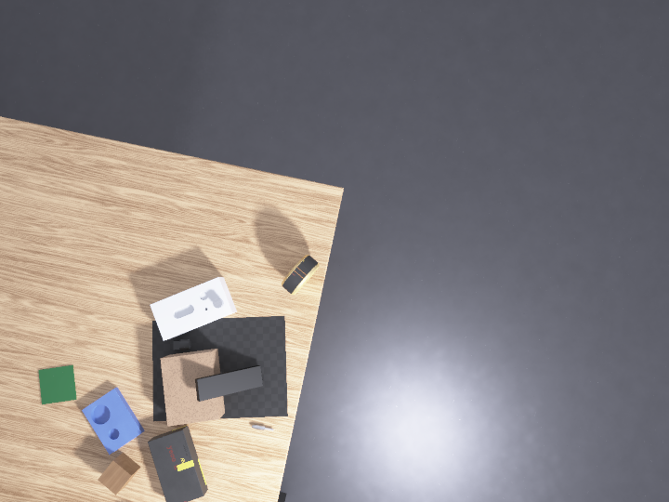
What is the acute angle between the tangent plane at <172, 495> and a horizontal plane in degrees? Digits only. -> 0
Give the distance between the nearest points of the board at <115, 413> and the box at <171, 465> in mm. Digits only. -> 22
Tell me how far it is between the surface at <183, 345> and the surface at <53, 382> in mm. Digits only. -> 288
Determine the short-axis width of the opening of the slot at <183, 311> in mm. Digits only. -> 19
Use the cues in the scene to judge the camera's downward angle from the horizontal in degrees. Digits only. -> 86
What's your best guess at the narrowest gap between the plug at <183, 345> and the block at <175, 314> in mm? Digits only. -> 8
